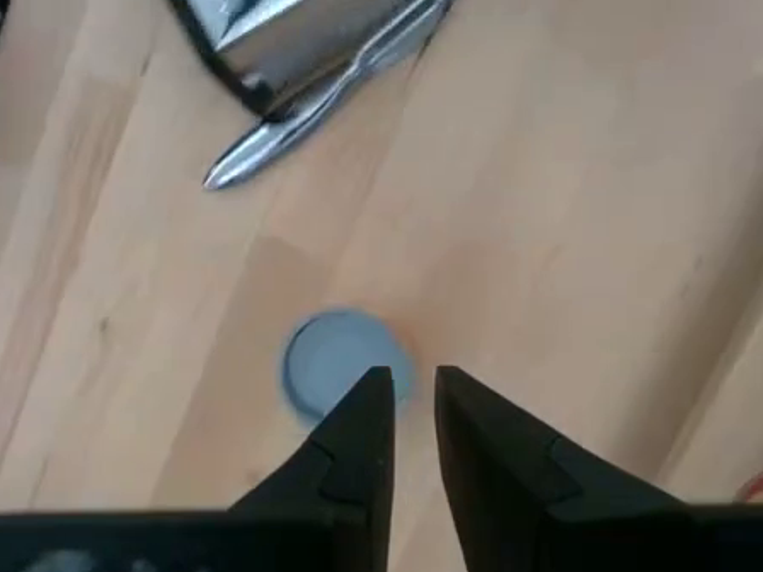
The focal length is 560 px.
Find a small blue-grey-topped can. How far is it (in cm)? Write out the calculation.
Position in the image: (343, 341)
Endpoints: (280, 376), (403, 350)
Span in the image = sqrt((403 - 280)**2 + (376 - 350)**2) = 126 px
Real span ~ 6.1 cm
Depth = focal length * real span / span in the image = 560 * 6.1 / 126 = 27.1 cm
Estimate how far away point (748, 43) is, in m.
0.253
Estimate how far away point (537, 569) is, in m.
0.060
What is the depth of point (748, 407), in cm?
22.3
